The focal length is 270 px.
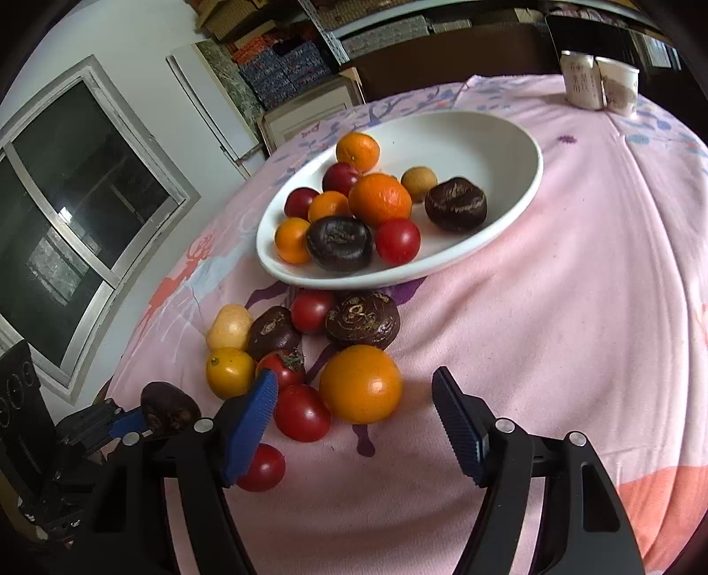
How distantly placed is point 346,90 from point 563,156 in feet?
3.79

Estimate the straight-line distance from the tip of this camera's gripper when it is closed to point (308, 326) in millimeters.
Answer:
51

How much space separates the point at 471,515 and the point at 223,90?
1780 mm

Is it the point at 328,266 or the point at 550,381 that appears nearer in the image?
the point at 550,381

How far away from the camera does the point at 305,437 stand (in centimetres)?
12.3

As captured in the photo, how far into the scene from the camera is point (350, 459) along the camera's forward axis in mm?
119

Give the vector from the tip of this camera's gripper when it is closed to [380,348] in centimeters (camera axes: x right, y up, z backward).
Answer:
(1.2, 1.2, -1.3)

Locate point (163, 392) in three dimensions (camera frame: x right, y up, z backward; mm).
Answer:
(-114, -54, -126)

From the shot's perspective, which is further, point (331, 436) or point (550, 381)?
point (331, 436)

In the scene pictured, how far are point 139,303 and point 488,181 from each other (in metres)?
1.28

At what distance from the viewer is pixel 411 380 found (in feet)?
0.43

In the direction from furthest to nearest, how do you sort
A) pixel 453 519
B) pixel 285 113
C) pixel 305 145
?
pixel 285 113 → pixel 305 145 → pixel 453 519

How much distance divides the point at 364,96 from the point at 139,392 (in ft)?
4.31

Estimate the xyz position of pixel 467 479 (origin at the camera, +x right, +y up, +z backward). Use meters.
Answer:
(0.047, -0.076, -0.091)

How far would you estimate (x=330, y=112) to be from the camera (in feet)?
3.51

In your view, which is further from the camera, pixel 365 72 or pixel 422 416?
pixel 365 72

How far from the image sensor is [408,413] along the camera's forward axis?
123 millimetres

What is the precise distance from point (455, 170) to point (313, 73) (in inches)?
54.17

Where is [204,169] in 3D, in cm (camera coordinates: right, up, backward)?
(-78.4, 68.4, -112.9)

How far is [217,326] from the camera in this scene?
7.21 inches

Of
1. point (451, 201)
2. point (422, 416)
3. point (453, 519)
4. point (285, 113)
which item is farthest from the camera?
point (285, 113)

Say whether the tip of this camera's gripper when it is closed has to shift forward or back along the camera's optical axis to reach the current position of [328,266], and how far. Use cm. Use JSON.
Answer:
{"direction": "forward", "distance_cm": 4.5}

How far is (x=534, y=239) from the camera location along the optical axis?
0.14 m

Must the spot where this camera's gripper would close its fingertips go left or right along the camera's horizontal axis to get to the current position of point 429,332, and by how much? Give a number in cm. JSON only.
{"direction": "right", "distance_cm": 3.9}

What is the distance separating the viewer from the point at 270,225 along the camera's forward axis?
25.0 centimetres

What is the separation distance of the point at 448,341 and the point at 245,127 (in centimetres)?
166.3

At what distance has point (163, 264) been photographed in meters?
1.01
